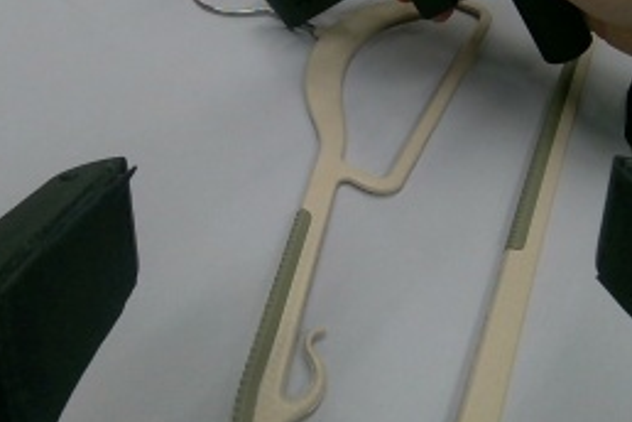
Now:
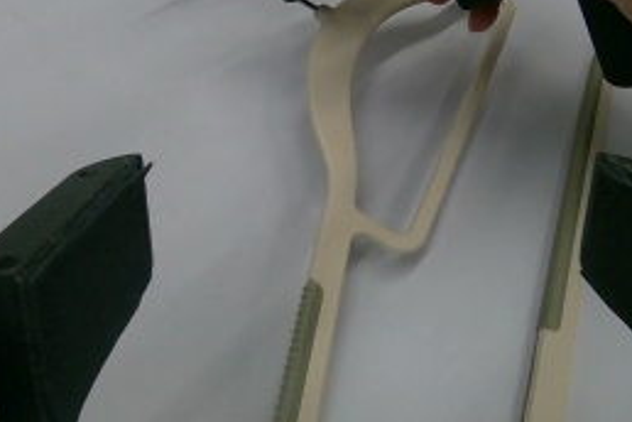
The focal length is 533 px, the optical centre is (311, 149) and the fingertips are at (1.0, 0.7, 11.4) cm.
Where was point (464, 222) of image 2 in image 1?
[441, 166]
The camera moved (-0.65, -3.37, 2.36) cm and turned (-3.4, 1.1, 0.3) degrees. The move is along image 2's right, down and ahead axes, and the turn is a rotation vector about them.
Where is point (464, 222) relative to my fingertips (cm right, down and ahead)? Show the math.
In image 1: (441, 166)
Lens distortion: small
Corrected for the turn = (441, 166) rotated by (3.4, -1.1, -0.3) degrees = (430, 134)
Parallax in y = 134 - 222 = -88 px
Pixels from centre = 134 - 149 = -15 px
Depth = (focal length * move down - pixels from centre * move ahead) / parallax = (533 * (-3.37) - (-15) * 2.36) / (-88) = (-1796.21 - (-35.4)) / (-88) = -1760.81 / (-88) = 20.0 cm
Right of the camera = (x - centre x) * depth / focal length = (464 - 311) * 20.0 / 533 = 5.7 cm
Down from the camera = (y - centre y) * depth / focal length = (222 - 149) * 20.0 / 533 = 2.7 cm
Offset = (right, down, depth) - fingertips = (5.7, 2.7, 20.0) - (1.0, 0.7, 11.4) = (4.7, 2.0, 8.6) cm
Would the fingertips close on that exact spot? no
